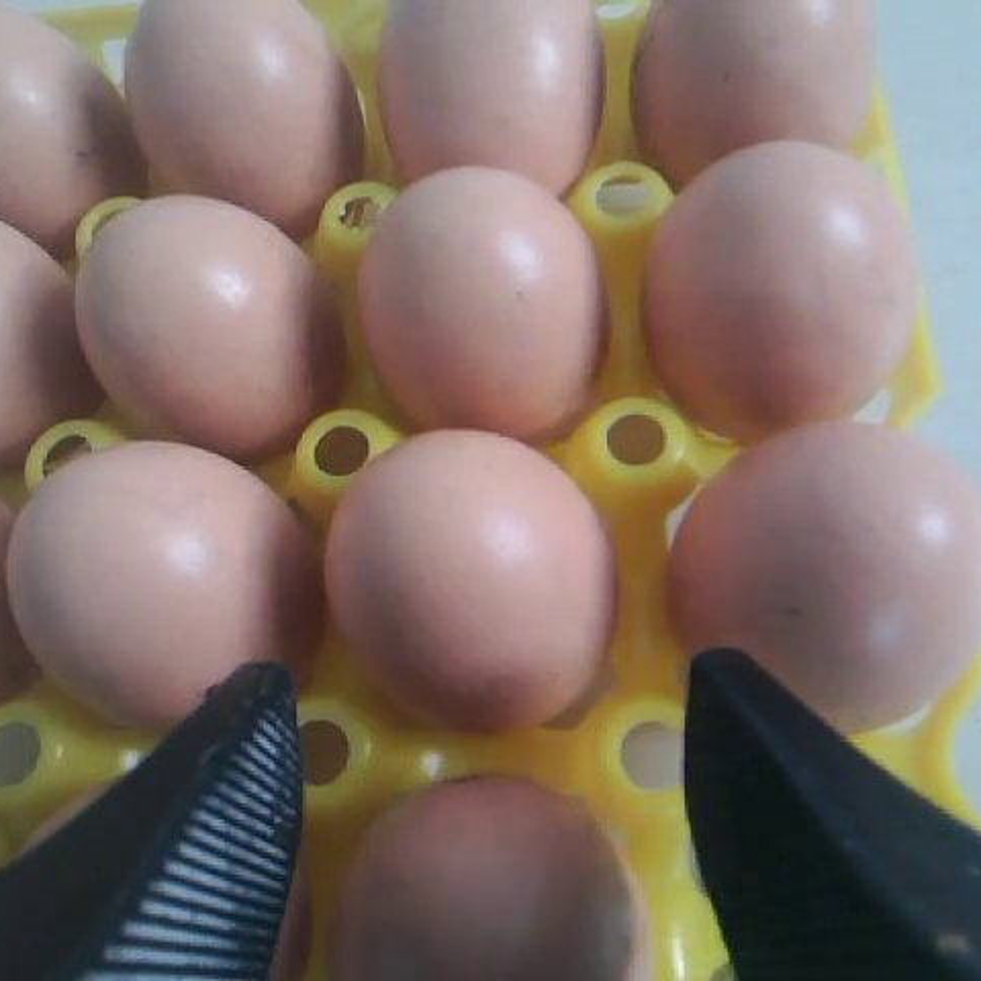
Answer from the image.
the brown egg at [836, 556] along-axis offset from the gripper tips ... 0.9cm
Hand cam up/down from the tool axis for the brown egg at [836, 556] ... up
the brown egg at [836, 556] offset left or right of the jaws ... right 4.2cm
